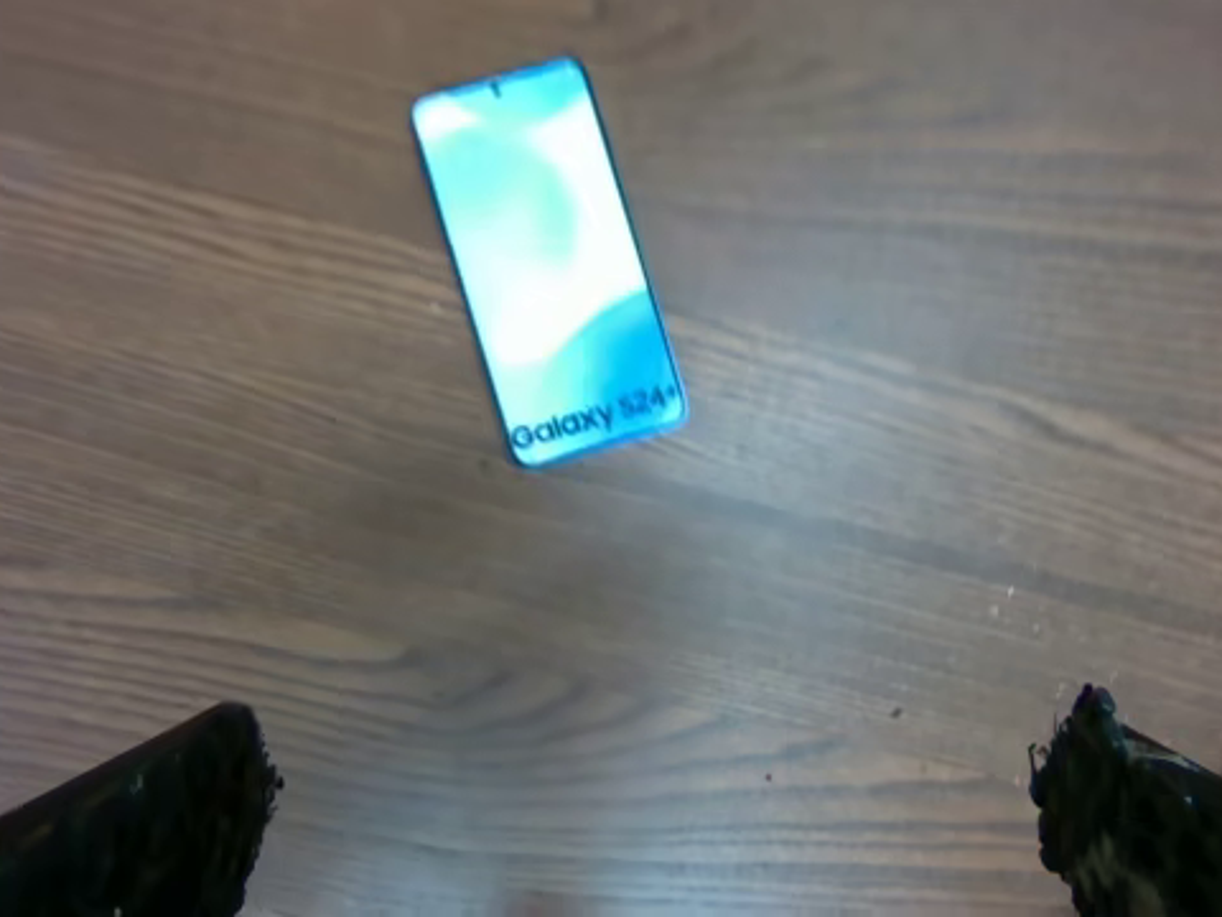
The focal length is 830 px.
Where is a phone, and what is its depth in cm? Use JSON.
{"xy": [586, 385], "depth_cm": 33.7}
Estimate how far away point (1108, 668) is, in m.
0.361
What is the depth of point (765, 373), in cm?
35.1
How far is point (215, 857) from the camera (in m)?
0.086
